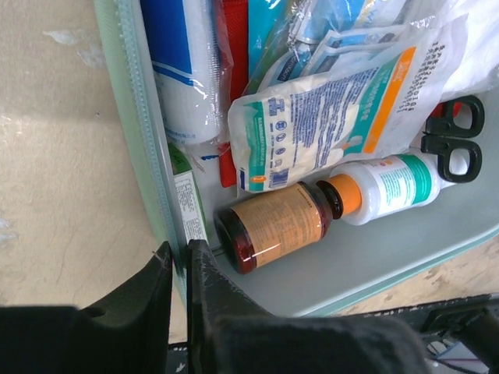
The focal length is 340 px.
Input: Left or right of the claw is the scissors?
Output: right
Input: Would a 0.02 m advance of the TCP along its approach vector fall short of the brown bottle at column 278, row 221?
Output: Yes.
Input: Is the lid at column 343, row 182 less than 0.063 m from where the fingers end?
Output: No.
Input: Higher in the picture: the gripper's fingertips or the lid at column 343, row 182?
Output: The lid at column 343, row 182.
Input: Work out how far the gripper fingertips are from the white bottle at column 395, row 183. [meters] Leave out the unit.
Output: 0.165
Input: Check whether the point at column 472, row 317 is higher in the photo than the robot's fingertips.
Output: No.
